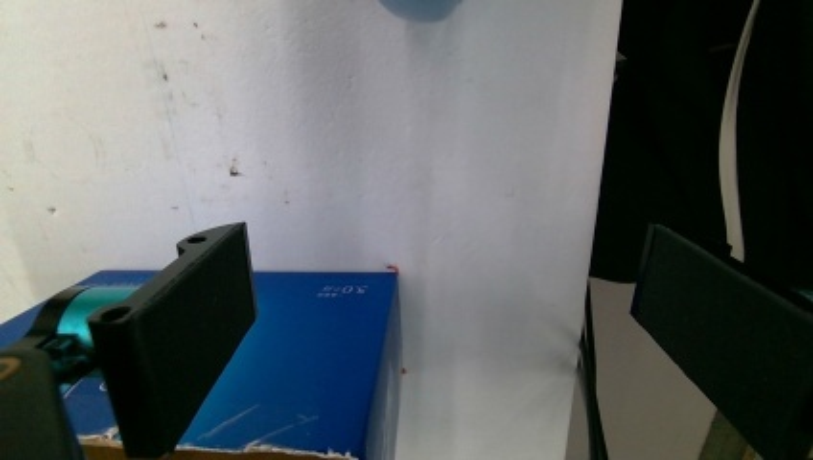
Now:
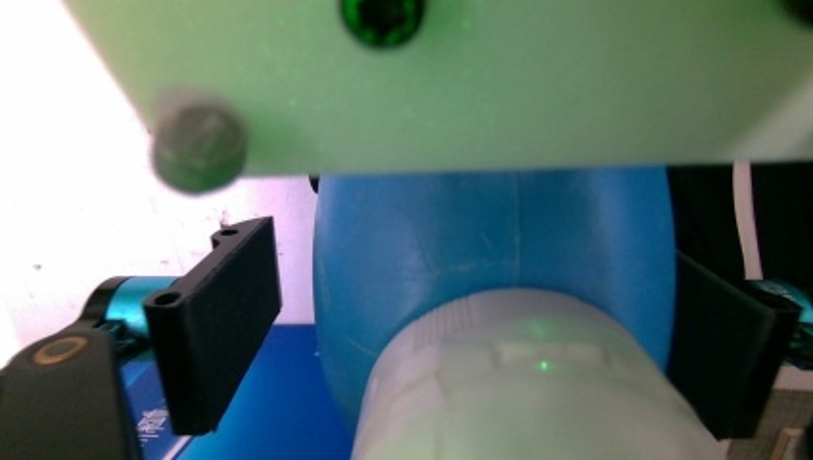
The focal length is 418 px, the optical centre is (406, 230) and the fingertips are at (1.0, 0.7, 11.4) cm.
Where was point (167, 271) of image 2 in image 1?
[177, 217]
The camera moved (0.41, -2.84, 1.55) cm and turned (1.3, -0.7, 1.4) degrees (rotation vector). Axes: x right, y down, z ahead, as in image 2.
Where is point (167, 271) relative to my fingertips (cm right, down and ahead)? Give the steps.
In image 1: (177, 217)
Lens distortion: small
With the camera's turn undone = (177, 217) rotated by (-1.3, 0.7, -1.4) degrees = (184, 232)
Shift in y = 232 - 271 = -39 px
Pixels from centre = 232 - 230 = 2 px
Depth = (focal length * move down - pixels from centre * move ahead) / shift = (418 * (-2.84) - 2 * 1.55) / (-39) = (-1187.12 - 3.1) / (-39) = -1190.22 / (-39) = 30.5 cm
Right of the camera ~ -17.6 cm
Down from the camera ~ 3.0 cm
From the fingertips = (right, down, depth) - fingertips = (-17.6, 3.0, 30.5) - (1.0, 0.7, 11.4) = (-18.6, 2.3, 19.1) cm
Between the fingers? no
